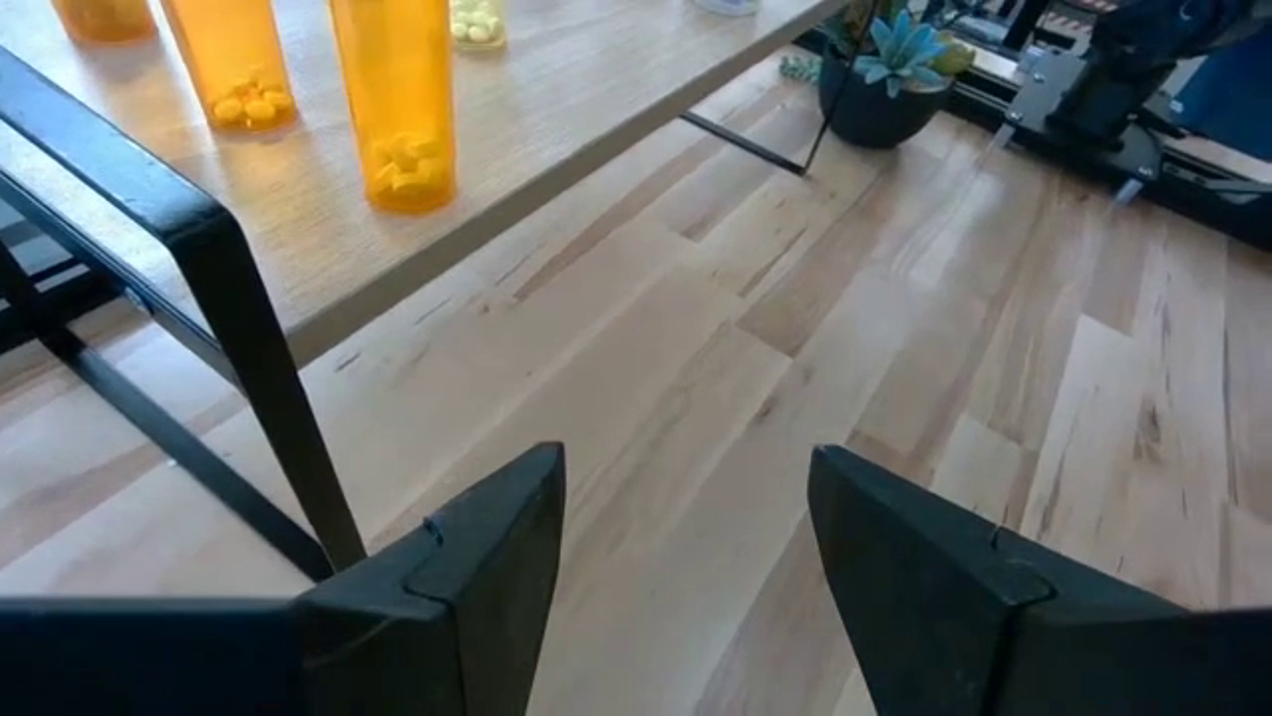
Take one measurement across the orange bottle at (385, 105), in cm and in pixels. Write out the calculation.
Real size ≈ 2.3 cm
Edge pixels: (350, 107), (451, 102)
Apparent size = √((451 − 350)² + (107 − 102)²) = 101 px
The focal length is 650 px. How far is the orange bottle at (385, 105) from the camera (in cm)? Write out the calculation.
Depth = focal length × real size ÷ apparent size = 650 × 2.3 ÷ 101 = 14.8 cm
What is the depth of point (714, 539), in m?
0.278
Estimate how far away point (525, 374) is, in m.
0.320
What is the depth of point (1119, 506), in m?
0.324
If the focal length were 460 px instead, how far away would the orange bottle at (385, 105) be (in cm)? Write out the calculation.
Depth = focal length × real size ÷ apparent size = 460 × 2.3 ÷ 101 = 10.5 cm
